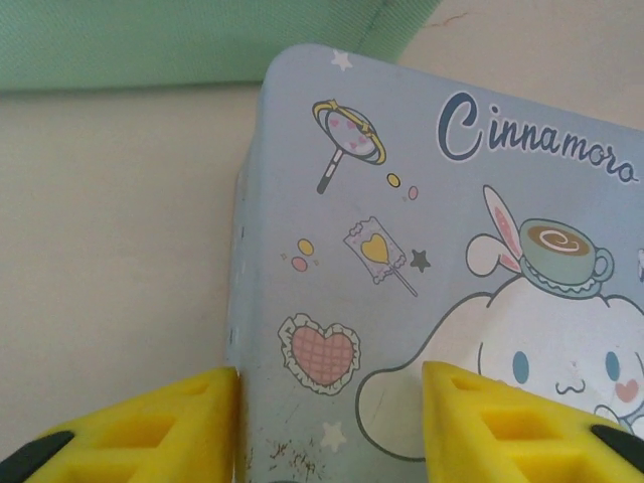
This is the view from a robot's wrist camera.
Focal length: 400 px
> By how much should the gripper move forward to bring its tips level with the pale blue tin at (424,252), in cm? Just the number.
2.2
